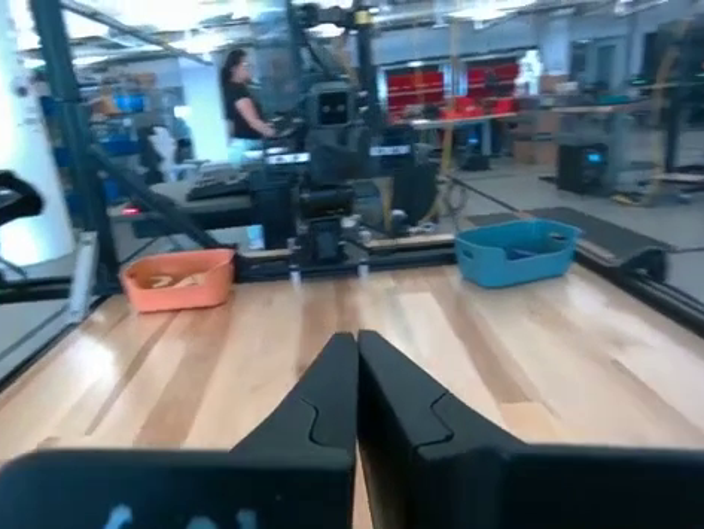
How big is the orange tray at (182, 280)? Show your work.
True size ≈ 15.5 cm
Edges: (123, 286), (232, 276)
Size in pixels = √((232 - 123)² + (286 - 276)²) = 109 px
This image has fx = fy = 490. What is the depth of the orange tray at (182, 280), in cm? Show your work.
Depth = focal length · true size / size in pixels = 490 · 15.5 / 109 = 69.7 cm
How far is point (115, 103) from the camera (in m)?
4.122
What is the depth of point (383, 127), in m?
0.603
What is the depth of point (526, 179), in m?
4.740
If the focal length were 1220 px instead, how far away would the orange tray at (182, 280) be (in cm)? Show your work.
Depth = focal length · true size / size in pixels = 1220 · 15.5 / 109 = 173.5 cm
